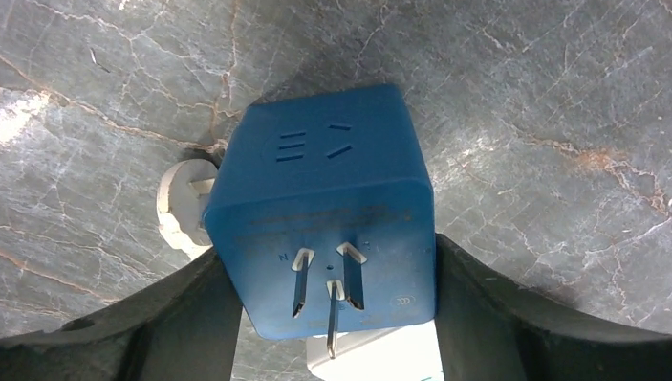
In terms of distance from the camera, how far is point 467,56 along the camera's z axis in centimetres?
14.0

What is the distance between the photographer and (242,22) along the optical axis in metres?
0.132

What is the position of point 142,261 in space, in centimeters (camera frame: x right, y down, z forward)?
(-9.5, 3.5, 20.5)

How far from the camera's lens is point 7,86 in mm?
145

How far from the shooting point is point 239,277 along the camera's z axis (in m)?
0.119

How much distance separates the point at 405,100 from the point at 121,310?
0.364ft

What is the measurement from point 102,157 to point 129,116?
0.025 metres

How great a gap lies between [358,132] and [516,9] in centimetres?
6.6

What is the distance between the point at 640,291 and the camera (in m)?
0.227

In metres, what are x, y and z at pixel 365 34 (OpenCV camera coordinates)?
(0.010, -0.051, 0.135)

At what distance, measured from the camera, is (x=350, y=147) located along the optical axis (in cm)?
11.5

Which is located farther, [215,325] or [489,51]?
[489,51]

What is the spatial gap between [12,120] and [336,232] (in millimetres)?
133

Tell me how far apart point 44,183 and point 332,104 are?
12.7 cm

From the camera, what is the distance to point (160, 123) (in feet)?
0.507

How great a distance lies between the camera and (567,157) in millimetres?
167

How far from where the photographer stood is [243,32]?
0.134m

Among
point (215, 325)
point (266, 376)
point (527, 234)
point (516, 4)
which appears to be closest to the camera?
point (215, 325)

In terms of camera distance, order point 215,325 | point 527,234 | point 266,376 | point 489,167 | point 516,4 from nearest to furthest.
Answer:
point 215,325, point 516,4, point 489,167, point 527,234, point 266,376

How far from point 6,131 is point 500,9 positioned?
182mm

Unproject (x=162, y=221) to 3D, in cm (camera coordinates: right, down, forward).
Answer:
(-6.7, 1.2, 15.9)

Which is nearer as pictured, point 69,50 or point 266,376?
point 69,50

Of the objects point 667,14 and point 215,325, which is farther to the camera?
point 667,14
